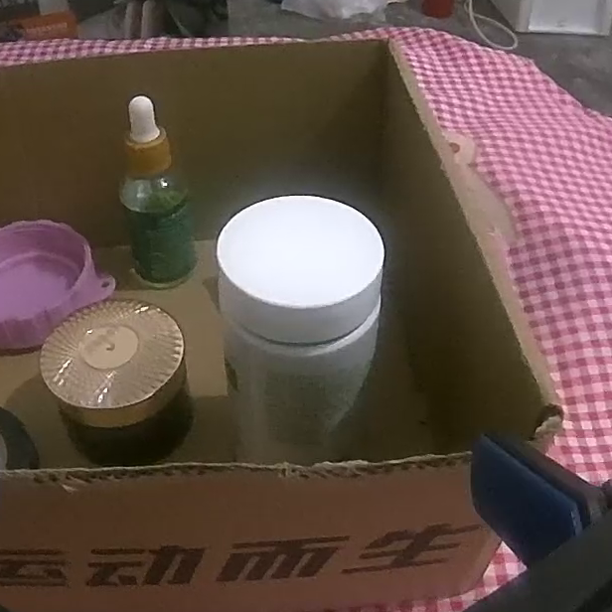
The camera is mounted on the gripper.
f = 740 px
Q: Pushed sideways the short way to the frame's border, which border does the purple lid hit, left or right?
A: left
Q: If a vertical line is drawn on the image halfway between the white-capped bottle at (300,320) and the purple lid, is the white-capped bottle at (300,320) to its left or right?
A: right
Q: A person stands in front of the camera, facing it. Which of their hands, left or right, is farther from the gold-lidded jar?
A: left
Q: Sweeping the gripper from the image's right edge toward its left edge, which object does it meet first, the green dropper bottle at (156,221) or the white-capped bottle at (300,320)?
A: the white-capped bottle
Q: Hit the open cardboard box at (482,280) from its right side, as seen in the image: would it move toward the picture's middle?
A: yes
